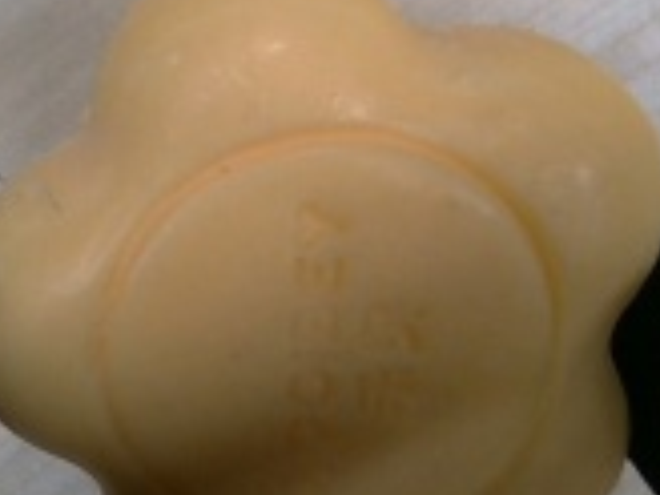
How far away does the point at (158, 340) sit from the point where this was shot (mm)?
Estimated at 74 mm.
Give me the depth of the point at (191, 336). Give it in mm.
74 mm.
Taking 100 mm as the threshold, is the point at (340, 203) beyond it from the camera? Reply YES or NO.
NO
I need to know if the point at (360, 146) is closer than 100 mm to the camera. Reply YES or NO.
YES
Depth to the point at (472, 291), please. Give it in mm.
I'd say 77 mm.
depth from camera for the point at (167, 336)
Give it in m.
0.07 m or so.
